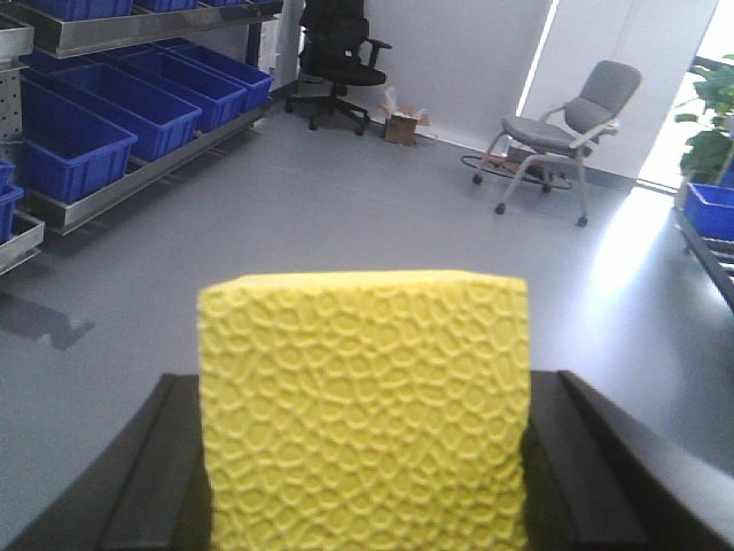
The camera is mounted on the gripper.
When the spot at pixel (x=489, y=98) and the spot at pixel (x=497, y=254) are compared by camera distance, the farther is the spot at pixel (x=489, y=98).
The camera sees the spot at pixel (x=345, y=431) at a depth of 9cm.
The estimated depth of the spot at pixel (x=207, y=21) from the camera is 237cm.
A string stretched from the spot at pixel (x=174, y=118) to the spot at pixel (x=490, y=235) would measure 162cm.
